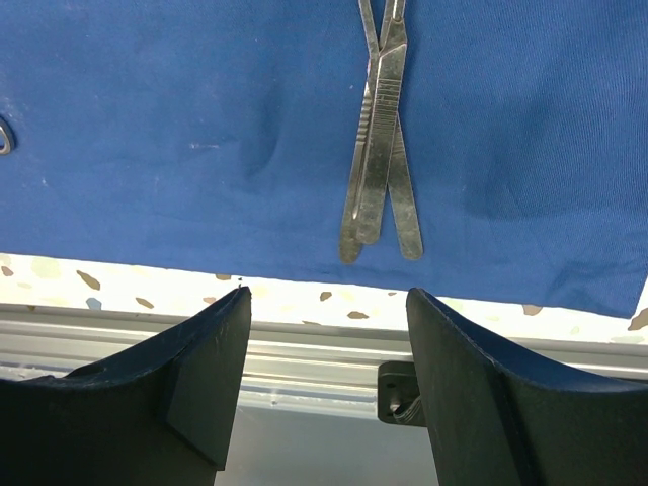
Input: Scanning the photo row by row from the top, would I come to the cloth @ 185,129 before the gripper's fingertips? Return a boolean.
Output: true
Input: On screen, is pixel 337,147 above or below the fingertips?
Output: above
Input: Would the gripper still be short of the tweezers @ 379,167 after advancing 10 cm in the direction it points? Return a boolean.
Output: false
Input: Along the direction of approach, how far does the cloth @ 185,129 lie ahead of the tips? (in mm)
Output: 71
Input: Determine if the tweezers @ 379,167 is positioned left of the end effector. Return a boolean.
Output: false
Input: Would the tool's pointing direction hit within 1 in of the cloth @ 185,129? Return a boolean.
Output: false
